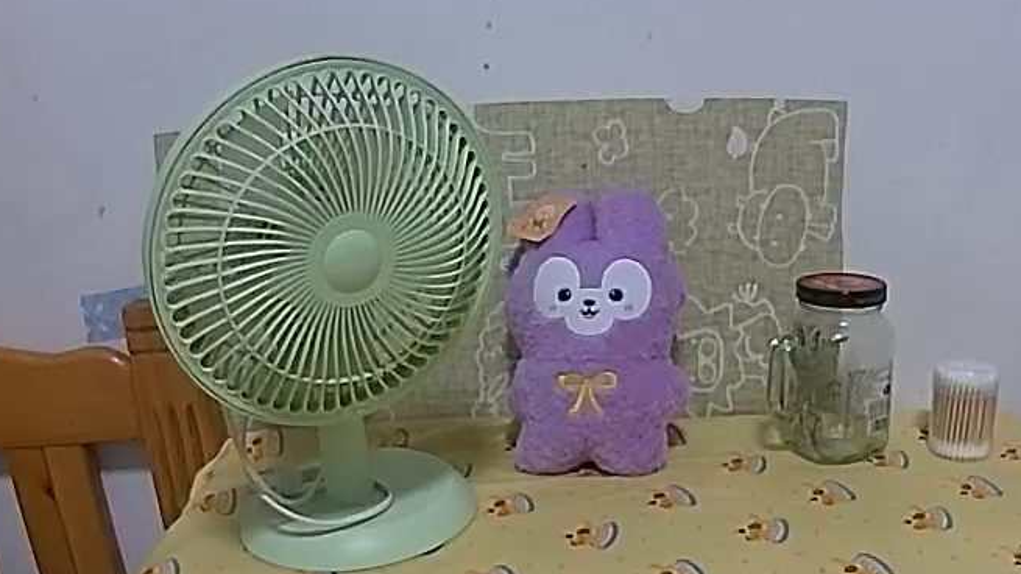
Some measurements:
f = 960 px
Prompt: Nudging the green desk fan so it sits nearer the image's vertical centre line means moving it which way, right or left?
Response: Right

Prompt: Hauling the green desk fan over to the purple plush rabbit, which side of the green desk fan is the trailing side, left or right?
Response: Left

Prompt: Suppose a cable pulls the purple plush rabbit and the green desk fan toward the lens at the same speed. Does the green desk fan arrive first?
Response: Yes

